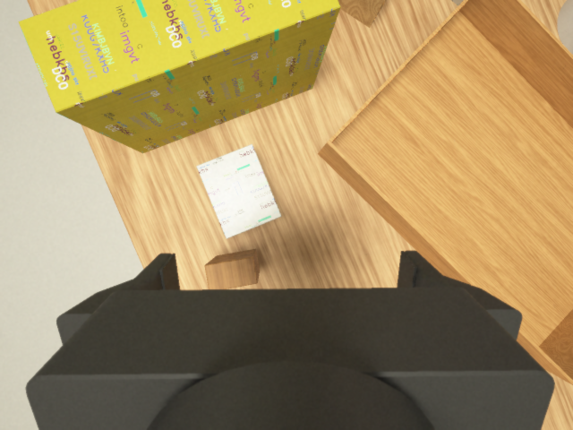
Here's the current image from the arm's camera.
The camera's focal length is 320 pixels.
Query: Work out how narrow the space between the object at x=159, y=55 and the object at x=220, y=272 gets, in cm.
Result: 15.2
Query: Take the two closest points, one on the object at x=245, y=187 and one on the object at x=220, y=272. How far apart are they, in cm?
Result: 2.0
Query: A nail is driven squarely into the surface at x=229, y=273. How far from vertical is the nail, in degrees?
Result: 0
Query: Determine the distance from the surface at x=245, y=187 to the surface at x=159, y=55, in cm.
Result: 16.3
